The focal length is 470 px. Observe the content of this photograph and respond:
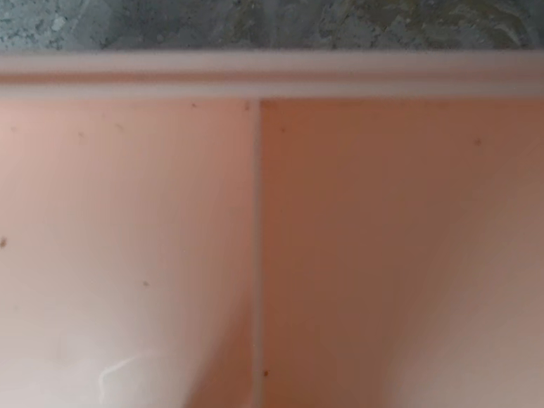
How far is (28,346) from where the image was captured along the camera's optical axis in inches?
4.24

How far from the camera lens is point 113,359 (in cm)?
10.9

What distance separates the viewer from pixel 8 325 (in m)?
0.107

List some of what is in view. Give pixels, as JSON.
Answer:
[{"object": "empty white box", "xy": [127, 77]}]

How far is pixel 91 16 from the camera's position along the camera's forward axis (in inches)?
7.28

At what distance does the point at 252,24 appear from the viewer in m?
0.187

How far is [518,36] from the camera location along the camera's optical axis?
190 millimetres

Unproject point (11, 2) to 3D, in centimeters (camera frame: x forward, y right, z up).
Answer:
(18.3, -10.1, 7.3)

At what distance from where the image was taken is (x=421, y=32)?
0.189 meters

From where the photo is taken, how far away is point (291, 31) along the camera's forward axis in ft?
0.615
